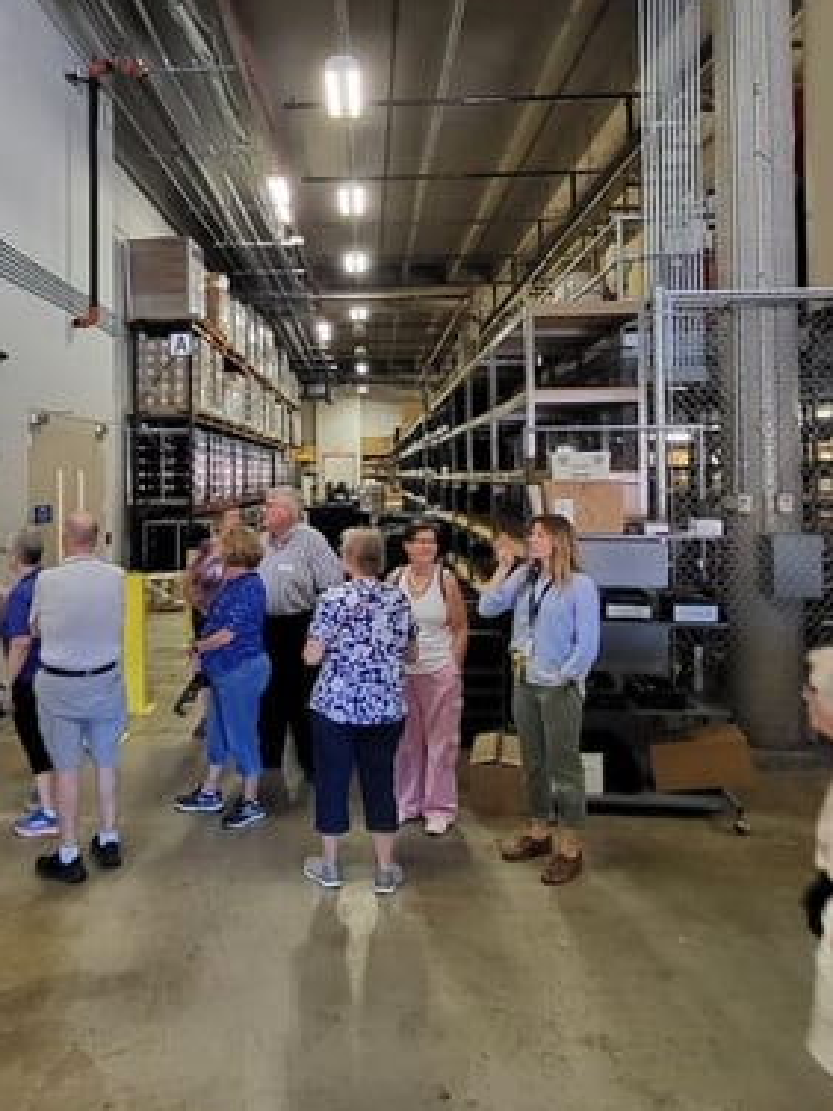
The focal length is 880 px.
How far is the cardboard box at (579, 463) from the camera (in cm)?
493.8
